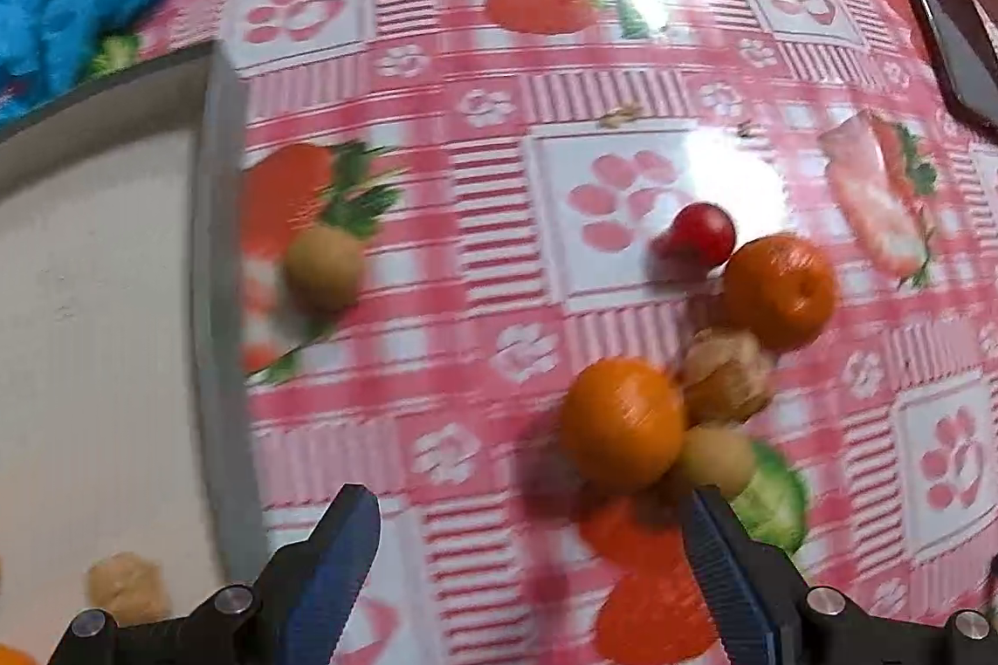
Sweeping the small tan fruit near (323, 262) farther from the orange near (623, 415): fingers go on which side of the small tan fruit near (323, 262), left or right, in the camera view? right
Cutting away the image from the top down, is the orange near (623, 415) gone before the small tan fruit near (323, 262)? no
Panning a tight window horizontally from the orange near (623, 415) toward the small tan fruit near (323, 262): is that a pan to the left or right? left
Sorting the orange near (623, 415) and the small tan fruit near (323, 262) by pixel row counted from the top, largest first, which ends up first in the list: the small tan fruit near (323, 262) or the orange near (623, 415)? the orange
